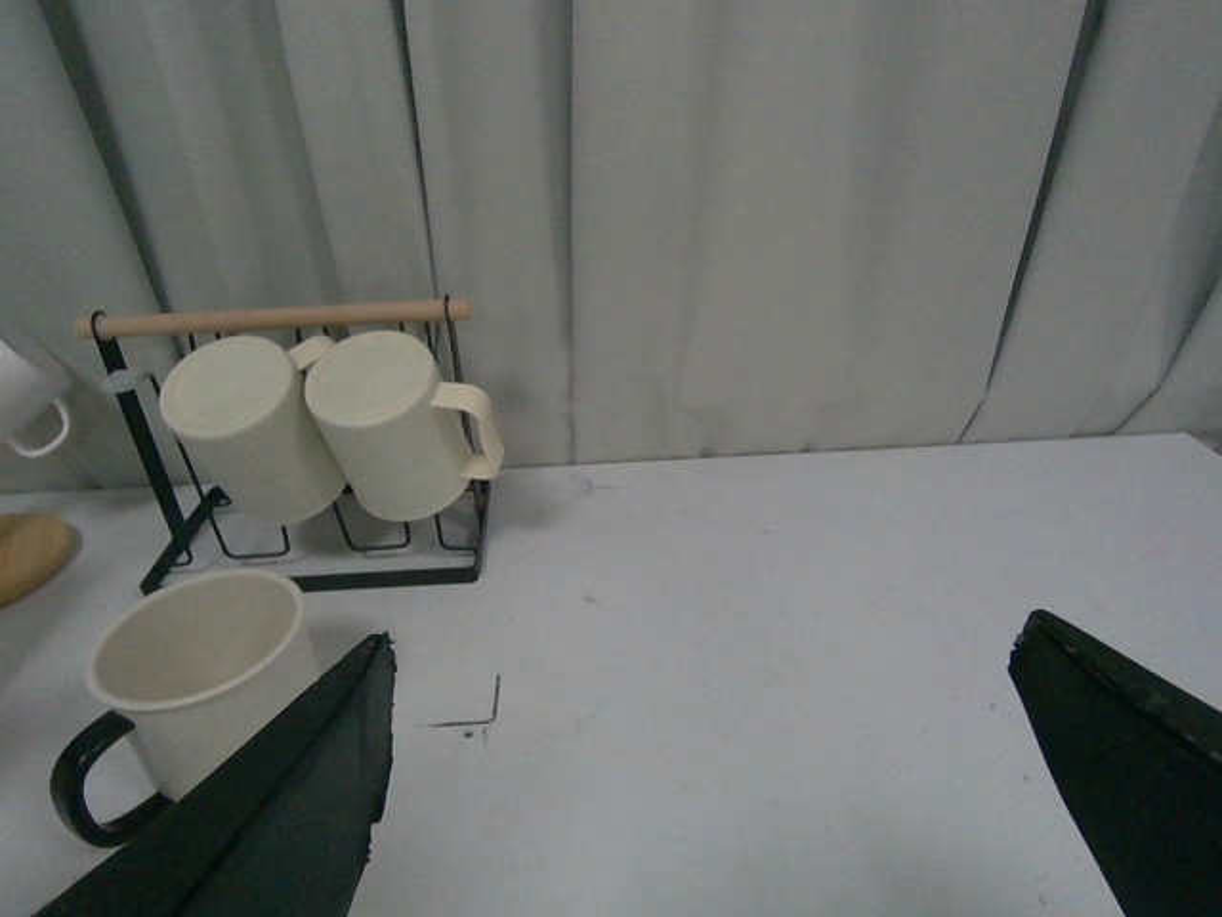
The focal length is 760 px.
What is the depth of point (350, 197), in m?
0.479
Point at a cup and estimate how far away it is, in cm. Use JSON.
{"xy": [210, 658], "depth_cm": 39.1}
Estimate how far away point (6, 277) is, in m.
0.500
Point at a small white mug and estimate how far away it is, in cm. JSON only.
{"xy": [231, 400], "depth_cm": 40.7}
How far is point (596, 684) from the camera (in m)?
0.431
